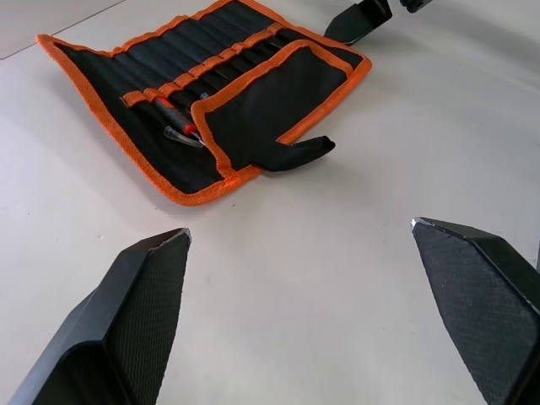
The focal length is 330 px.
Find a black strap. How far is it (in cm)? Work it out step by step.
Pixel: (278, 156)
Endpoints: (249, 160), (330, 150)
Size in the image = √((330 - 249)² + (160 - 150)²) = 82 px
Real size ≈ 5.4 cm
Depth = focal length × real size / size in the image = 330 × 5.4 / 82 = 21.7 cm
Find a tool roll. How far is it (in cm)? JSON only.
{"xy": [207, 99], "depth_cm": 23.0}
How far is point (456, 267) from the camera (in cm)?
8.0
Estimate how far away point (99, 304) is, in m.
0.063
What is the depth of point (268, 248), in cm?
19.0
